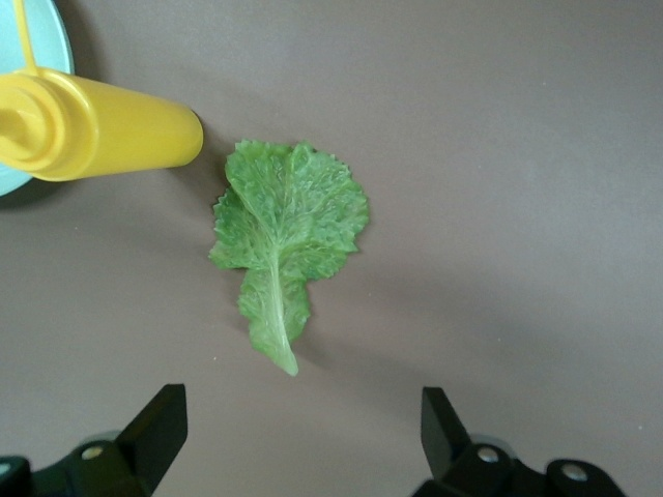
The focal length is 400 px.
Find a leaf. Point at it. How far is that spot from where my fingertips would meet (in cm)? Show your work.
Where the fingertips would meet: at (307, 396), depth ≈ 16.4 cm
Leaf: at (291, 222), depth ≈ 29.8 cm
Ahead = object depth - fingertip depth = 29.8 - 16.4 = 13.4 cm
Right of the fingertips ≈ -2.1 cm
Down from the fingertips ≈ -8.1 cm
Distance = √(ahead² + right² + down²) = √(13.4² + (-2.1)² + (-8.1)²) = 15.8 cm
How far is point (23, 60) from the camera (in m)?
0.288
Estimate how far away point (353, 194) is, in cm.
30.8
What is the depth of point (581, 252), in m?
0.318
